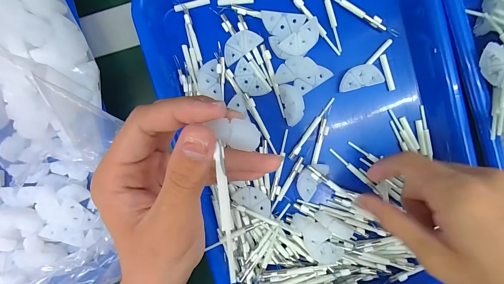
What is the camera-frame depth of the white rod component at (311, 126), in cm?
24.1
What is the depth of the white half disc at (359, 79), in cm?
23.3
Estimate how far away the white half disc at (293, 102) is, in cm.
23.4
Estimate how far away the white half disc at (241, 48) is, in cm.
23.3
